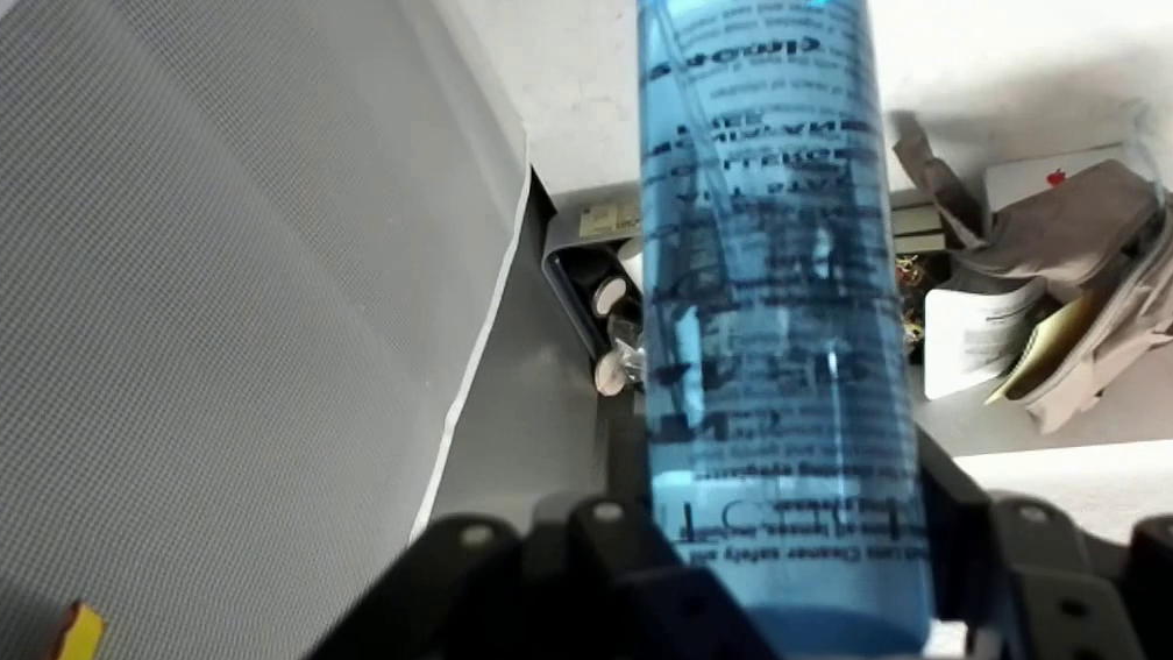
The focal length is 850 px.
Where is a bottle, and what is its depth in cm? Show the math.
Position in the image: (780, 411)
Opposite edges: (644, 316), (895, 291)
Span in the image = √((895 - 644)² + (316 - 291)²) = 252 px
Physical span ≈ 4.3 cm
Distance = focal length × physical span / span in the image = 850 × 4.3 / 252 = 14.5 cm
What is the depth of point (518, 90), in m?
0.62
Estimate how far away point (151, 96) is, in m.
0.32
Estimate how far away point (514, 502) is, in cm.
65.8
